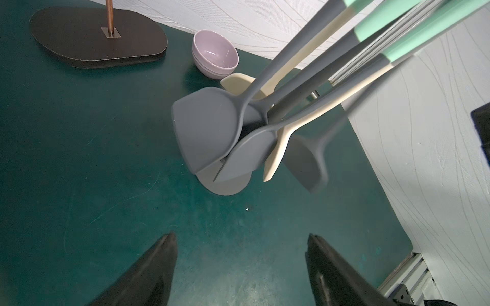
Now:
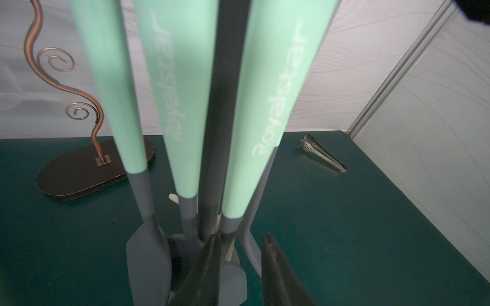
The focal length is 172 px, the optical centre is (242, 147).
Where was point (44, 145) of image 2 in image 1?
out of view
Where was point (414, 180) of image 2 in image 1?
[366, 130]
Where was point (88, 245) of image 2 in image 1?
[117, 118]
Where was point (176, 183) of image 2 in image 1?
[370, 24]
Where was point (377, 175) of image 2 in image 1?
[344, 121]
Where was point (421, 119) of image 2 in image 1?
[390, 83]
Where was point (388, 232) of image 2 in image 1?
[343, 159]
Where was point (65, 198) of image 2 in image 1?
[76, 64]
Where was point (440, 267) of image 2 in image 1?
[364, 183]
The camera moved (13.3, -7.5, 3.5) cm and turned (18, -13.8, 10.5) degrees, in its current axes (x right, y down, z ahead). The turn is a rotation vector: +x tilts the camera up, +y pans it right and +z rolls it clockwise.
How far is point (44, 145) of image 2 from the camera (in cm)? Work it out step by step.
In image 1: out of view, so can't triangulate
Estimated depth ≈ 40.9 cm
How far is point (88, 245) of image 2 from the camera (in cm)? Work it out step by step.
In image 1: (117, 118)
Lens distortion: small, but non-square pixels can throw off triangulation
Estimated depth ≈ 29.9 cm
